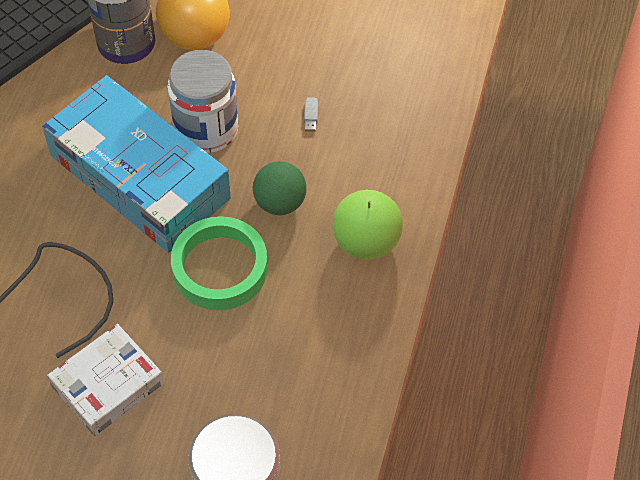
farthest of the USB stick and the box seen at (x=106, y=379) ... The USB stick
required jaw opening for the box seen at (x=106, y=379) ... 0.09 m
width of the roll of tape ... 0.10 m
